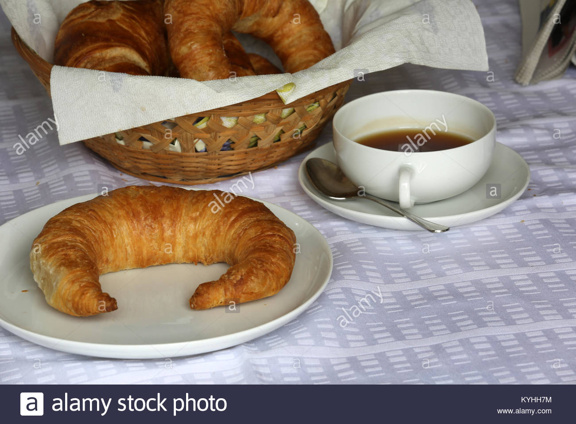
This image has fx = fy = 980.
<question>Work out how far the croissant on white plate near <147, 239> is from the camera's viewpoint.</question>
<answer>About 22.5 inches from the camera.</answer>
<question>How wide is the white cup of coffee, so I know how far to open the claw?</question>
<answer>My estimate is 4.1 inches.</answer>
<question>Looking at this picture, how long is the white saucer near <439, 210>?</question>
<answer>Best guess, 5.3 inches.</answer>
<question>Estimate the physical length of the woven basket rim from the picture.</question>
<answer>Roughly 8.5 inches.</answer>
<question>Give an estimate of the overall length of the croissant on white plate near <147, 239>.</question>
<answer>That's around 6.0 inches.</answer>
